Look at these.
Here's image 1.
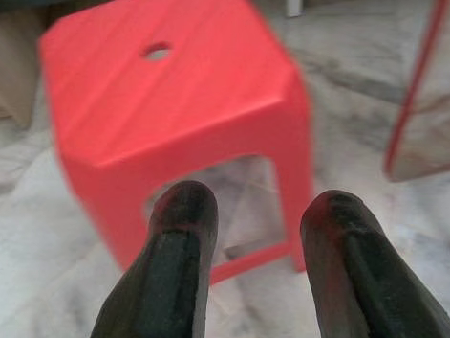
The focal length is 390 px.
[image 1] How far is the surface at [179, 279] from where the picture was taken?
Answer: 0.063 m.
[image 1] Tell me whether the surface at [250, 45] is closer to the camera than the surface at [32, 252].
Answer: Yes.
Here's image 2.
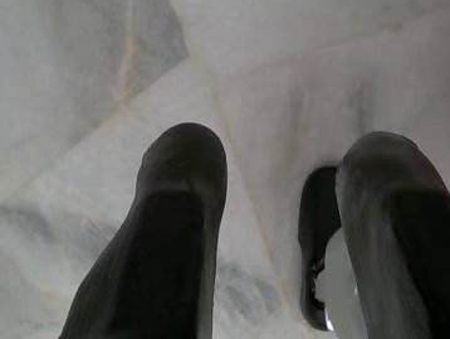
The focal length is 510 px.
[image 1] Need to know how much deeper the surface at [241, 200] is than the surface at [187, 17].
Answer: 0.351 m.
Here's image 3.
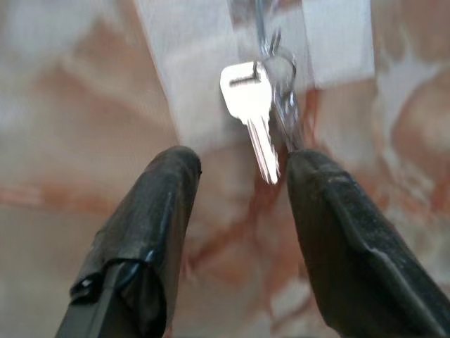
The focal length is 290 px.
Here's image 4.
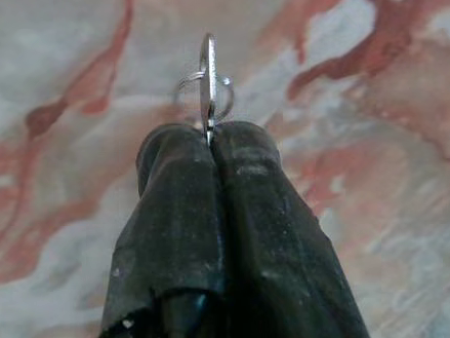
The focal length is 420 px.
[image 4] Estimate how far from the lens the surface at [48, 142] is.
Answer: 0.129 m.
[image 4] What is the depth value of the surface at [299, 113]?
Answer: 0.171 m.
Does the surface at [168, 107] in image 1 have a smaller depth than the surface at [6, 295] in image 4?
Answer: No.
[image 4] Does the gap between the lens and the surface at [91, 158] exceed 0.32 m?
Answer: No.
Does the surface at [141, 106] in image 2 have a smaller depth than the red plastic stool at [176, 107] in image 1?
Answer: No.
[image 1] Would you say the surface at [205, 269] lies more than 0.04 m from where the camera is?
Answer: Yes.
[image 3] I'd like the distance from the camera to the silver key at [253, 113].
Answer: 0.125 m.
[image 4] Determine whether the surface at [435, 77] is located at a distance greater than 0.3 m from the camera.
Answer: No.
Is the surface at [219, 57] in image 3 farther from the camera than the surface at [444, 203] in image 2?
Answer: Yes.
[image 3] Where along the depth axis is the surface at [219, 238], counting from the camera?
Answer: 0.142 m.
